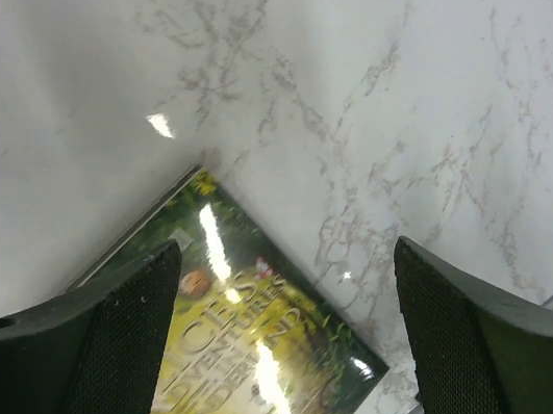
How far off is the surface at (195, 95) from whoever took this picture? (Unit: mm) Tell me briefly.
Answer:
I'd say 203 millimeters.
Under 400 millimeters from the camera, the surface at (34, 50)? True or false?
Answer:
True.
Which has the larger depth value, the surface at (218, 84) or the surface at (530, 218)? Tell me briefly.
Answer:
The surface at (530, 218), by depth.
